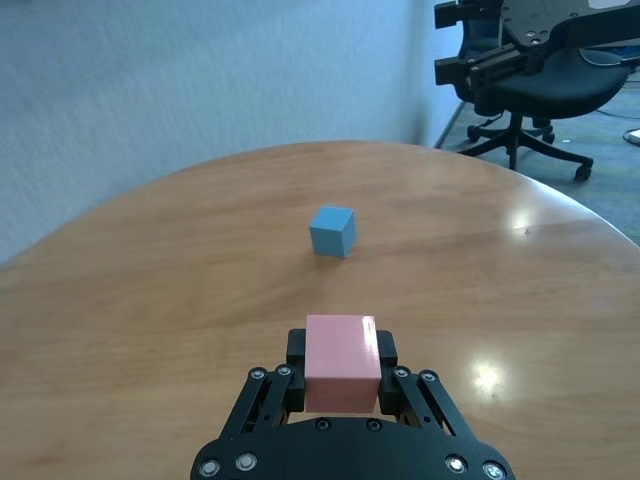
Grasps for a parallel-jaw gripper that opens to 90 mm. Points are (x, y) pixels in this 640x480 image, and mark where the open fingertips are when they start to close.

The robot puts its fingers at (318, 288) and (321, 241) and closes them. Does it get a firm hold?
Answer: No

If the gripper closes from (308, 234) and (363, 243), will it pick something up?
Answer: Yes

